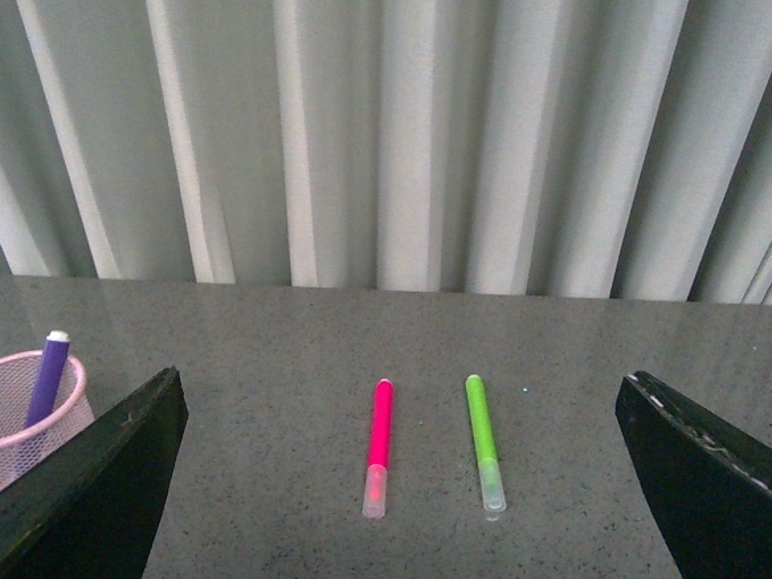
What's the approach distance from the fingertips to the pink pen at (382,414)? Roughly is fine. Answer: Around 0.25 metres.
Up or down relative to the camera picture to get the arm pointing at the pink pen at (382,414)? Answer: Down.
